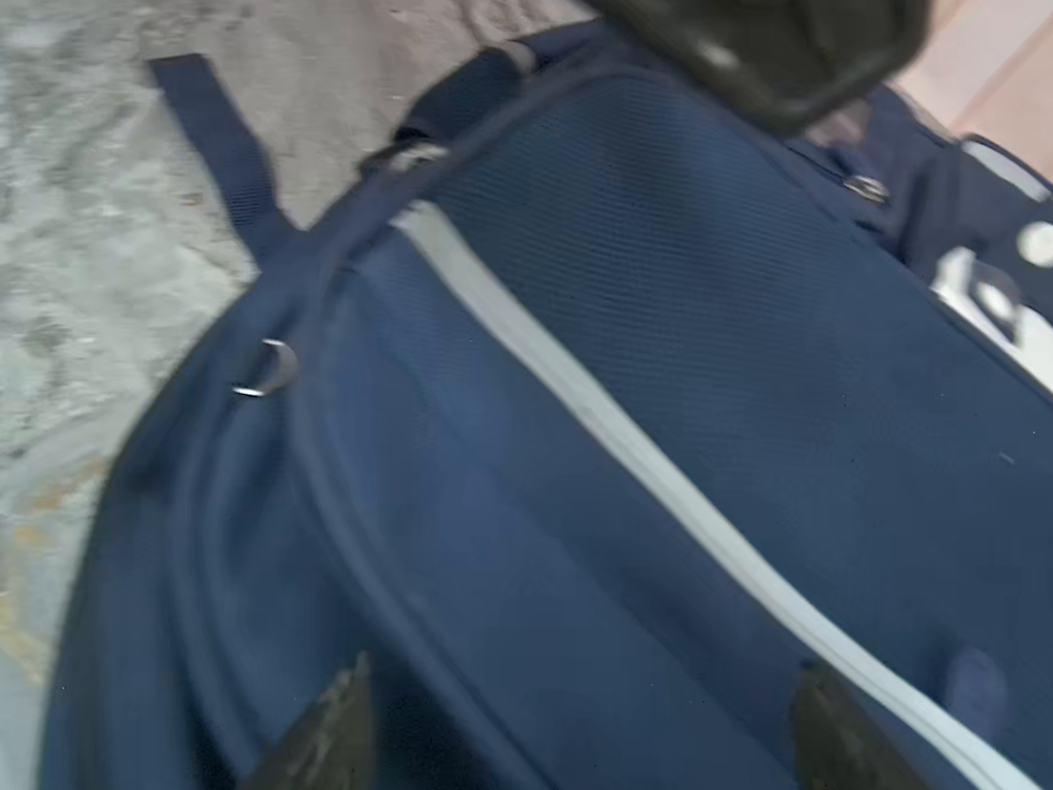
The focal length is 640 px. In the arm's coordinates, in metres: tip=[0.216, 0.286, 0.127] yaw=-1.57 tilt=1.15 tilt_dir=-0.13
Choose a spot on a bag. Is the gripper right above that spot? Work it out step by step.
Bag: at (669, 405)
Where the gripper would land: (456, 781)
Error right in the image ≈ 0.031 m
Error up in the image ≈ 0.065 m
Image right, in the arm's axes = (cos(yaw), sin(yaw)) = (cos(-1.57), sin(-1.57)) = (0.001, -1.000)
Image up, in the arm's axes = (-sin(yaw), cos(yaw)) = (1.000, 0.001)
Move = error right × image right + error up × image up = 0.031 × (0.001, -1.000) + 0.065 × (1.000, 0.001) = (0.065, -0.031) m
New position = tip + move = (0.216, 0.286) + (0.065, -0.031) = (0.281, 0.255) m
Length of the move = √(0.065² + (-0.031)²) = 0.072 m
Lined up (within 0.02 m)? 0.072 ≥ 0.02, so no
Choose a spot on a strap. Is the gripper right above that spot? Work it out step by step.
Strap: at (231, 151)
Where the gripper would land: (456, 781)
Error right in the image ≈ -0.122 m
Error up in the image ≈ 0.213 m
Image right, in the arm's axes = (cos(yaw), sin(yaw)) = (cos(-1.57), sin(-1.57)) = (0.001, -1.000)
Image up, in the arm's axes = (-sin(yaw), cos(yaw)) = (1.000, 0.001)
Move = error right × image right + error up × image up = -0.122 × (0.001, -1.000) + 0.213 × (1.000, 0.001) = (0.213, 0.122) m
New position = tip + move = (0.216, 0.286) + (0.213, 0.122) = (0.429, 0.408) m
Length of the move = √(0.213² + 0.122²) = 0.245 m
Lined up (within 0.02 m)? 0.245 ≥ 0.02, so no
